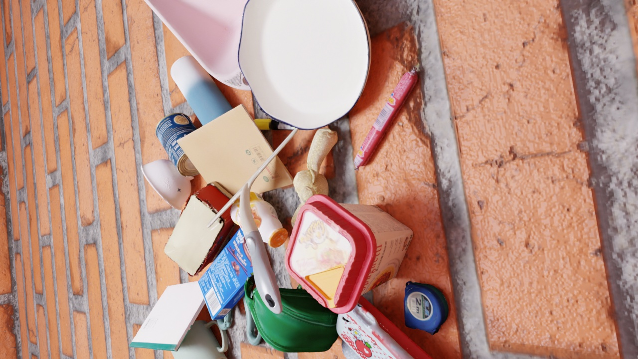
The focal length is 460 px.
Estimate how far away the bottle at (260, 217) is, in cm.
74.0
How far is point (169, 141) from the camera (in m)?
0.86
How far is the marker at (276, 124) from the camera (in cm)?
73.6
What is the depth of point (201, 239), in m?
0.80
